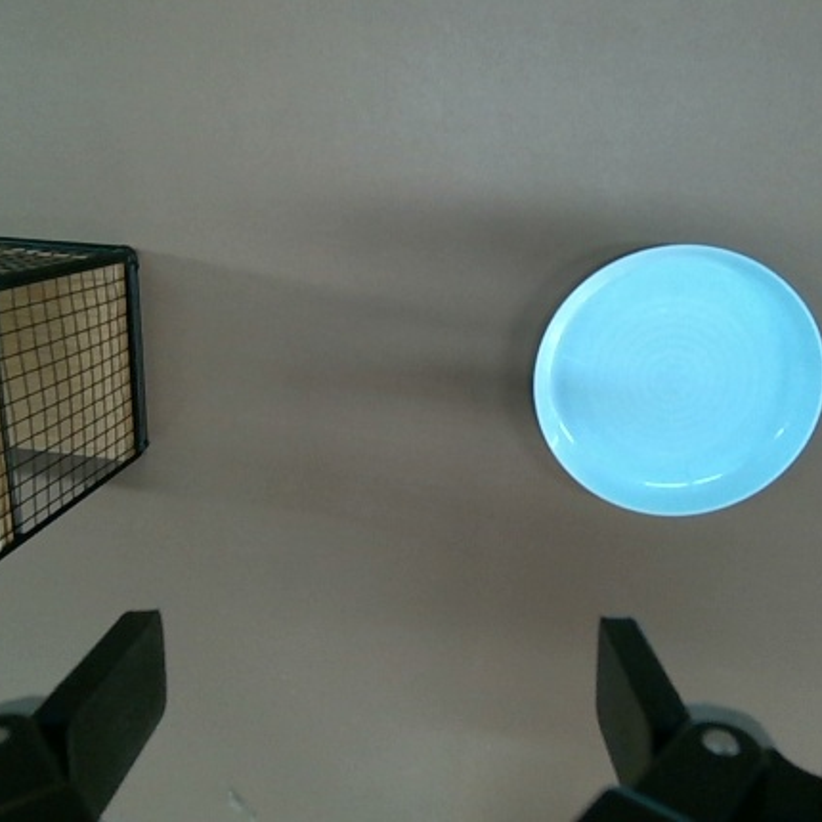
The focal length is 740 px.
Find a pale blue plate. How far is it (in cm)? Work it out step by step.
Location: (681, 367)
Endpoints: (679, 245), (679, 515)
Apparent size = 515 - 245 = 270 px
Physical size ≈ 18.5 cm
Depth = focal length · physical size / apparent size = 740 · 18.5 / 270 = 50.7 cm
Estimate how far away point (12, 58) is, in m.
0.50
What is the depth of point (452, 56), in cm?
46.2
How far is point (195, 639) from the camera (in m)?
0.61
